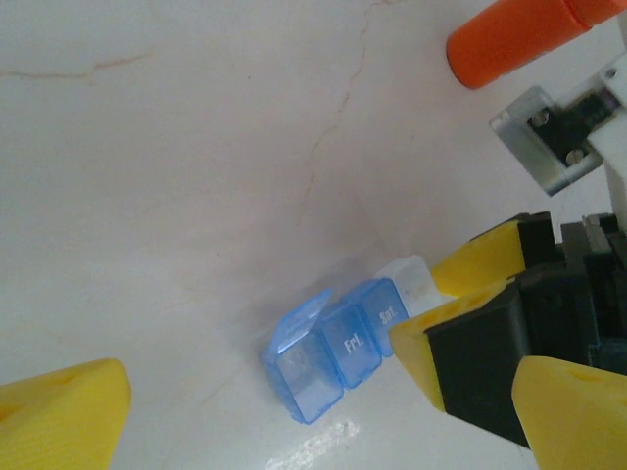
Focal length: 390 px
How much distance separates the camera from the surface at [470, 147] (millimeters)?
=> around 313 mm
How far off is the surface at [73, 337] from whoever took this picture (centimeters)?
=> around 15.8 cm
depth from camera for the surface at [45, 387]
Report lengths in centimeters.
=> around 7.4 cm
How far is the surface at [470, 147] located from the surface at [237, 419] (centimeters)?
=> around 26.4 cm
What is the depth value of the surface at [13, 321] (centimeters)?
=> around 14.9 cm
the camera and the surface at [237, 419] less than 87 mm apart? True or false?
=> false
